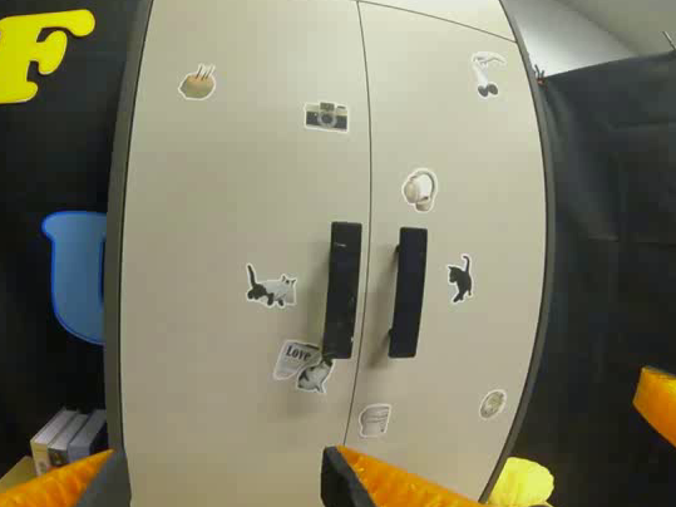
<question>Along the viewing direction, how far away is the surface at 221,180? In m, please.</question>
<answer>0.375 metres</answer>
<question>What's the range from the camera to the surface at 453,252? In m, please.</question>
<answer>0.448 metres</answer>
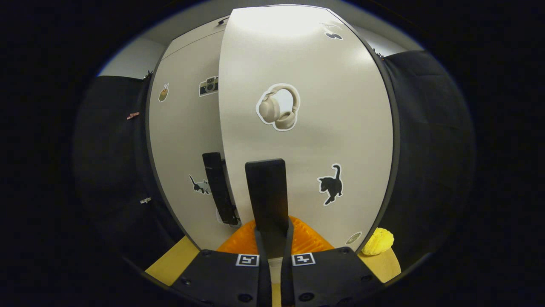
<question>Along the viewing direction, how far away is the surface at 254,187? In m, please.</question>
<answer>0.106 metres</answer>
<question>What's the range from the camera to the surface at 165,174? In m, please.</question>
<answer>0.223 metres</answer>
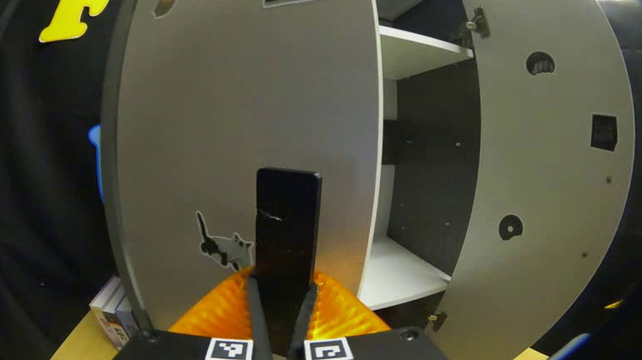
<question>Along the viewing direction, how far away is the surface at 388,152? In m, please.</question>
<answer>0.612 metres</answer>
<question>What's the range from the camera to the surface at 172,82? In m, please.</question>
<answer>0.168 metres</answer>
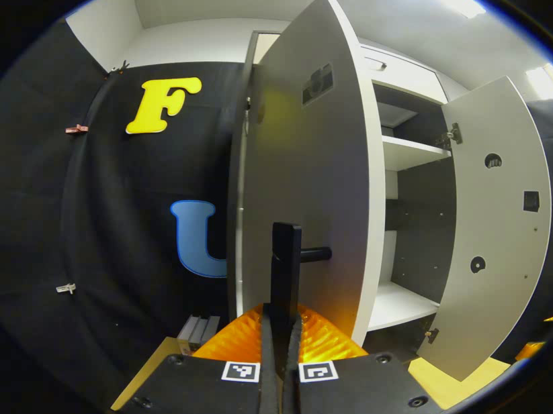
<question>Along the viewing direction, how far away is the surface at 408,319? In m, please.</question>
<answer>0.368 metres</answer>
<question>What's the range from the camera to the surface at 249,80? In m, please.</question>
<answer>0.343 metres</answer>
